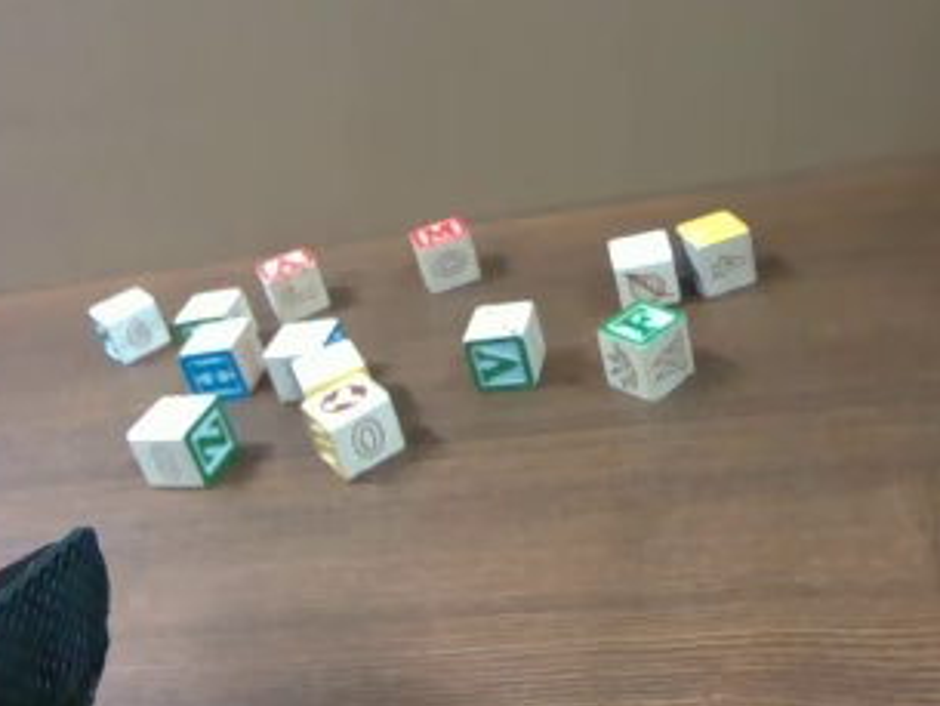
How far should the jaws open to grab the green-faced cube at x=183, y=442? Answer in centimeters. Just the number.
4.1

